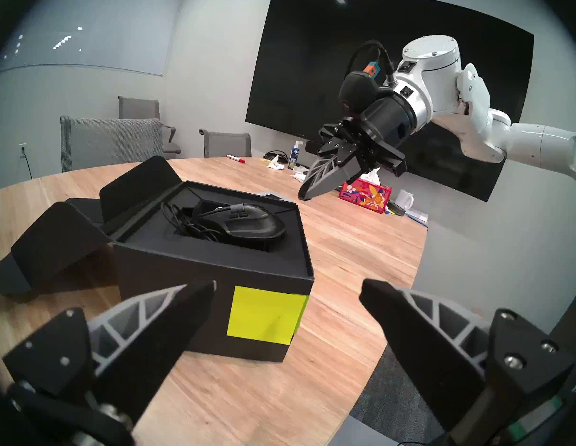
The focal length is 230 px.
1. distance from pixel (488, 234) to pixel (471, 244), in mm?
Looks like 114 millimetres.
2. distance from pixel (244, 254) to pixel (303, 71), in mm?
Looks like 1516 millimetres.
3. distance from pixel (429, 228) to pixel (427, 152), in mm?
Looks like 471 millimetres.
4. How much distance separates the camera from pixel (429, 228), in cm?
Maybe 134.4 centimetres.
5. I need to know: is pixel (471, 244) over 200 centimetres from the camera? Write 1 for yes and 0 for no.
0
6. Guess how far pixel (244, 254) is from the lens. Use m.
0.263 metres, roughly.
